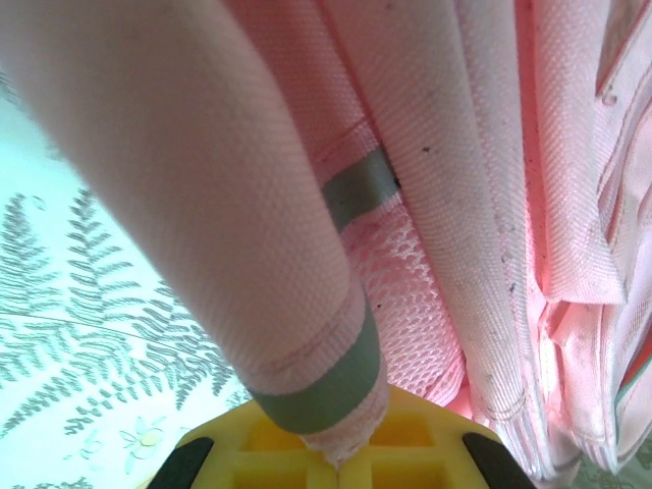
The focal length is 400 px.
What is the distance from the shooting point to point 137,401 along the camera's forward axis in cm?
17.9

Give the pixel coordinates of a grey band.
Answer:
[317,395]

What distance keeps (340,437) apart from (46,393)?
15.1 cm

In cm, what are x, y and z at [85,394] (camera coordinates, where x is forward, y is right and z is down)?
(16.4, -10.2, 6.3)

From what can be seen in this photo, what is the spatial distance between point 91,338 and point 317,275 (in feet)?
0.471

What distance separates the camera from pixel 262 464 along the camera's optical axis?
0.190ft

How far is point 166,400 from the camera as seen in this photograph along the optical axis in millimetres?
188

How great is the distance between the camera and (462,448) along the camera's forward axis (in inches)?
2.32

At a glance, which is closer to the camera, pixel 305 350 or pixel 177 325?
pixel 305 350

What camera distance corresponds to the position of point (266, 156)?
0.170ft

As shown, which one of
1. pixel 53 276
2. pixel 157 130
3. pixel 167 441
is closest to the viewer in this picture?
pixel 157 130

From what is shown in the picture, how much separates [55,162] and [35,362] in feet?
0.252

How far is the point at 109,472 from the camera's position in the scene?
18.3cm

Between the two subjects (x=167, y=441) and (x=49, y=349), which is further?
(x=167, y=441)

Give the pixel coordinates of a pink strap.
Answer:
(234,204)

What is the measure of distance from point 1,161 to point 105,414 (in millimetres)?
112

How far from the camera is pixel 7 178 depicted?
12.7 centimetres

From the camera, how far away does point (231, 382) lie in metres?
0.207

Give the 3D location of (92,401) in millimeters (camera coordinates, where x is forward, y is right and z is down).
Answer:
(167, -101, 67)
